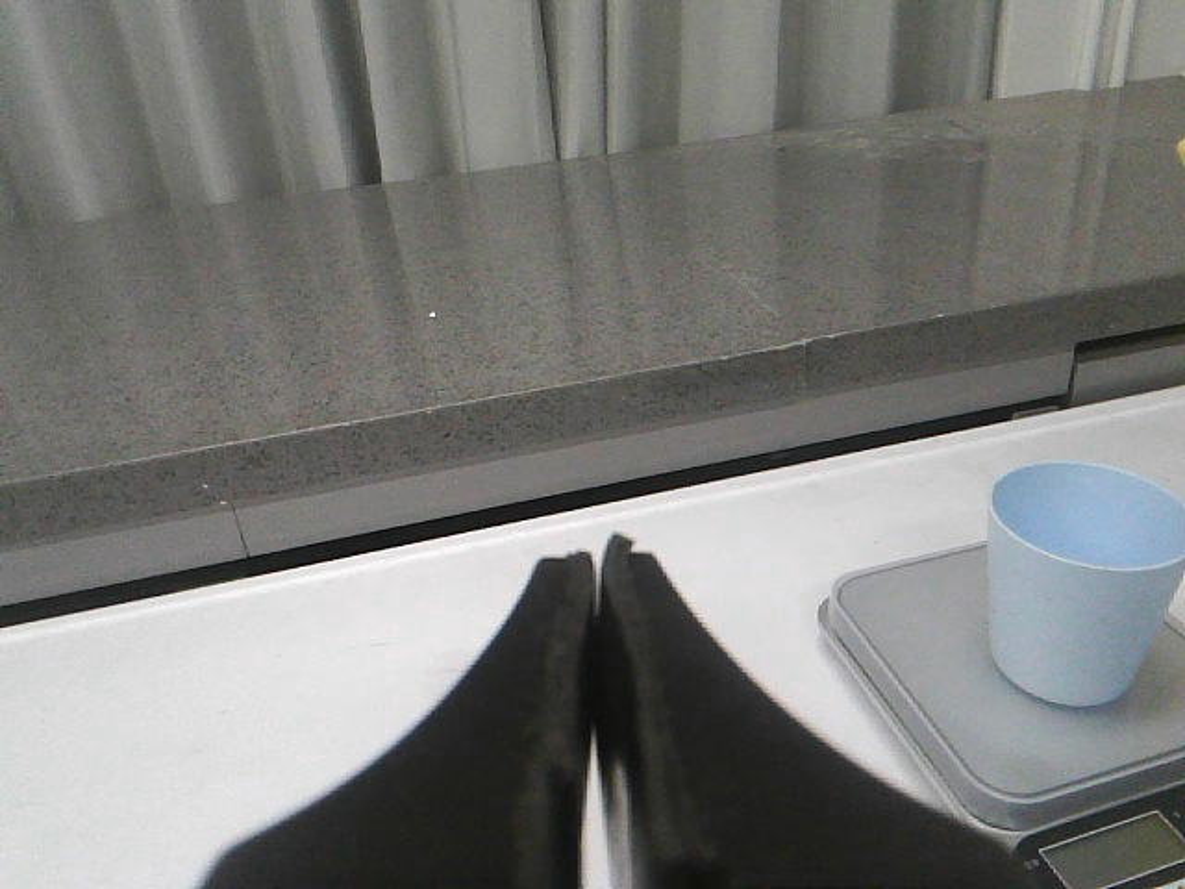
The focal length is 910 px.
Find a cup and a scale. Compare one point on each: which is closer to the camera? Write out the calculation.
Cup: pixel (1084, 536), depth ≈ 39.9 cm
Scale: pixel (1080, 786), depth ≈ 35.7 cm
Depths: 35.7 < 39.9
Answer: scale
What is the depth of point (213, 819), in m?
0.416
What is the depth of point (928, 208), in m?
0.822
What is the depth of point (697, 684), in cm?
8.4
